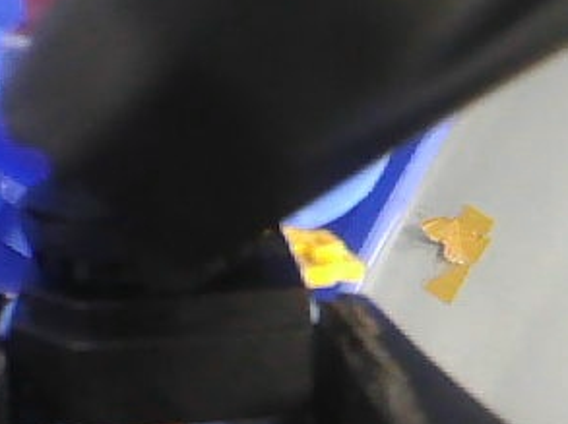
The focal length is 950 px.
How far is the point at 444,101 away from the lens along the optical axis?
8.5cm

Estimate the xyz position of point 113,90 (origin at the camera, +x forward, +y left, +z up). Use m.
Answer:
(0.093, 0.017, 0.012)

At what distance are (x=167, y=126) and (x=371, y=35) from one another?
0.93 inches

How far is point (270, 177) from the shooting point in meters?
0.090

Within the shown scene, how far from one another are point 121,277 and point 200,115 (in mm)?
25

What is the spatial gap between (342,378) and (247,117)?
33 millimetres

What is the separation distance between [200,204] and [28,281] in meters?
0.028

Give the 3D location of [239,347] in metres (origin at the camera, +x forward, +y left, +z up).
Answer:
(0.104, 0.005, -0.015)

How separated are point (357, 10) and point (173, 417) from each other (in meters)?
0.049

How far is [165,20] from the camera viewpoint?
8.8cm

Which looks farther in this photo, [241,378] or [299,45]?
[241,378]

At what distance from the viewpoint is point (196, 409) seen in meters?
0.105

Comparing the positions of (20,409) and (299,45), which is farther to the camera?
(20,409)

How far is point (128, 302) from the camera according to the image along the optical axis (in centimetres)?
10.5

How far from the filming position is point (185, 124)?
93mm

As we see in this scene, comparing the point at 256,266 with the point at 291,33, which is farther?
the point at 256,266

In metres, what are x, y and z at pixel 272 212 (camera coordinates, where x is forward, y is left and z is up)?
(0.095, 0.001, 0.000)

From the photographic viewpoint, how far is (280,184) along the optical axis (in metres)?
0.090

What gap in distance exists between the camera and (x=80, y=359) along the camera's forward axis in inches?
4.00

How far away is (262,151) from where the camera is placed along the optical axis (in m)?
0.088
